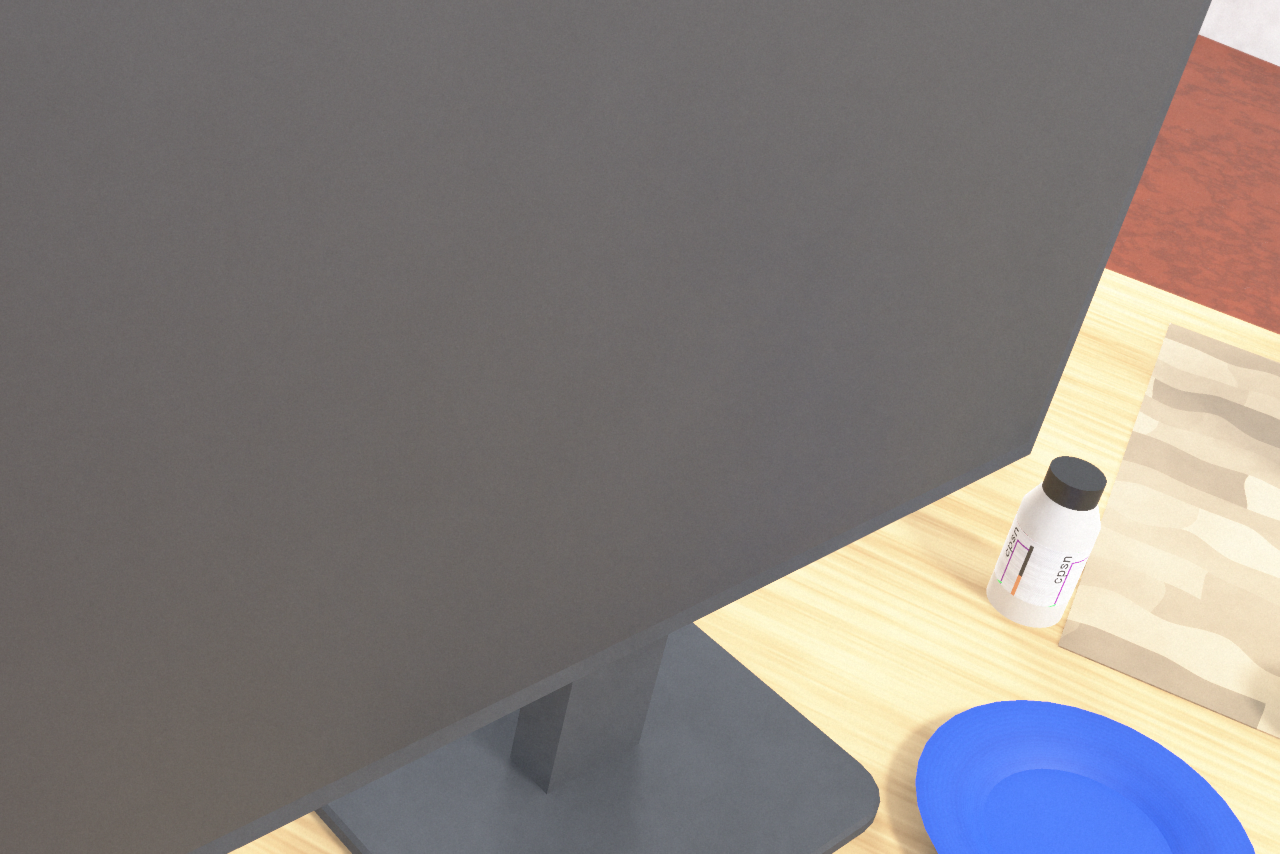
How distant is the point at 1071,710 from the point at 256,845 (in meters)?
0.395

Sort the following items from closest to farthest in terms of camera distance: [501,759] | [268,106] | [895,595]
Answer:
[268,106] → [501,759] → [895,595]

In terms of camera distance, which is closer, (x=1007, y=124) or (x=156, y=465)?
(x=156, y=465)

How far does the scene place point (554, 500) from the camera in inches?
22.53

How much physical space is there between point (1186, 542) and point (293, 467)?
2.178ft

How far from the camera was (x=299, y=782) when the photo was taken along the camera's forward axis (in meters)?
0.556

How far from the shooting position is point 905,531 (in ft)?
3.068

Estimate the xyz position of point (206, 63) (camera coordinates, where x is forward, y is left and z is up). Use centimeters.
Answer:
(37.8, 9.9, 8.3)

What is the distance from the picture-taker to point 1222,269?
2952mm

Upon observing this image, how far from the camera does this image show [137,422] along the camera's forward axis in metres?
0.421

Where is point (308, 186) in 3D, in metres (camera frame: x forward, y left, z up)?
(0.419, 0.084, 0.061)

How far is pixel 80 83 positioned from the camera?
1.176 feet

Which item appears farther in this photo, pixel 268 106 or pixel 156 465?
pixel 156 465

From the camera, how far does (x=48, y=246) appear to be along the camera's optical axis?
37.5 centimetres

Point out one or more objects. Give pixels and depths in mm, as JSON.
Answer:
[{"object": "bottle", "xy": [1048, 544], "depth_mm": 856}]

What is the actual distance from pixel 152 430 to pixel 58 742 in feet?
0.337

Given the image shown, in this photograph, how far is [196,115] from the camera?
384 millimetres

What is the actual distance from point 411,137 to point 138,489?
0.117 meters
